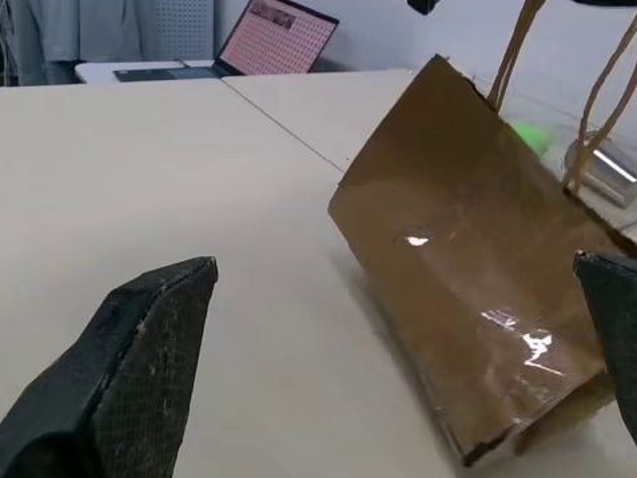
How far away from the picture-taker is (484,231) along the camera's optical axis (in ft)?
0.960

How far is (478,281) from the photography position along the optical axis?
283 mm

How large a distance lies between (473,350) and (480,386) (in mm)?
19

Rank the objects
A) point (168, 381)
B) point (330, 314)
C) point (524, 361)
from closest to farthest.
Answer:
point (168, 381) → point (524, 361) → point (330, 314)

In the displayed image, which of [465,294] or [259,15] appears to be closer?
[465,294]

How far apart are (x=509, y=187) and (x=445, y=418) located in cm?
12.7

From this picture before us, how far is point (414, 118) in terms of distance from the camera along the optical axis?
321 mm

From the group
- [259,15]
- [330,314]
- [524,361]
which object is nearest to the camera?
[524,361]

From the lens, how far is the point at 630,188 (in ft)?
1.882

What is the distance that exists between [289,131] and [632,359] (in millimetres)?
565

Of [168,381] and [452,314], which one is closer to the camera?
[168,381]

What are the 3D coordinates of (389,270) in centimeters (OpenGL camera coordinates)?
(4.3, -1.9, -31.6)

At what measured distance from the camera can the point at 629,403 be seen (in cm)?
8.3

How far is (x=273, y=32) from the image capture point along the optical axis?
1.154 meters

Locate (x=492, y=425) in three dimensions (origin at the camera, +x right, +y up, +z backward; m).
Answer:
(0.080, -0.086, -0.243)

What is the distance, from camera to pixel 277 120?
0.644 metres

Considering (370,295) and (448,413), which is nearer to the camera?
(448,413)

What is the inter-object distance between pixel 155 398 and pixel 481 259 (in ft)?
0.792

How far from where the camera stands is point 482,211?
0.295 m

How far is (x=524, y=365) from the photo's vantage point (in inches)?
9.87

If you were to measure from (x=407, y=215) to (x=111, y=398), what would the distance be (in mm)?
271

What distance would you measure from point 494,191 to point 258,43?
3.299 ft

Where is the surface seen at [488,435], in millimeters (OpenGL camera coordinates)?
(79, -91, -242)
